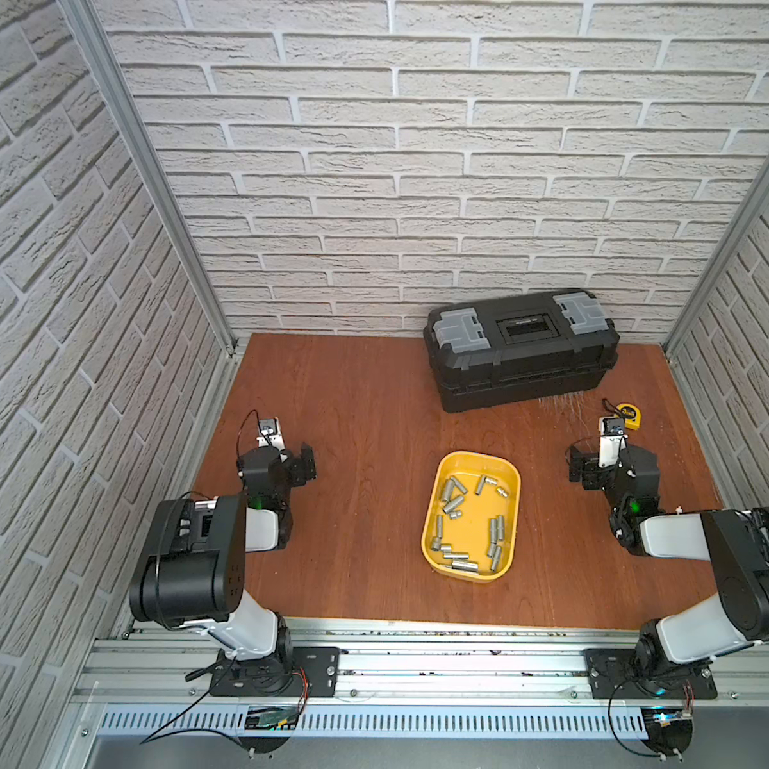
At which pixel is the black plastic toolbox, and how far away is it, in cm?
(493, 354), 97.4 cm
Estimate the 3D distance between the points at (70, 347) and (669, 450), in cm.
115.2
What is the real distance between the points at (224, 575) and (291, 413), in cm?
65.5
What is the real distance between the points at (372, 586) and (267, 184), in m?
0.812
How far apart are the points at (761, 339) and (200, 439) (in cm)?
123.7
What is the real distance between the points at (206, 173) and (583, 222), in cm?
78.5
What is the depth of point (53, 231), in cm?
67.4
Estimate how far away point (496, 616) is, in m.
0.819
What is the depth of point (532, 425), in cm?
107.4
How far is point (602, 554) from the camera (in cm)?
88.9
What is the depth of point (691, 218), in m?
0.999
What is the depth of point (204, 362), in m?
1.158
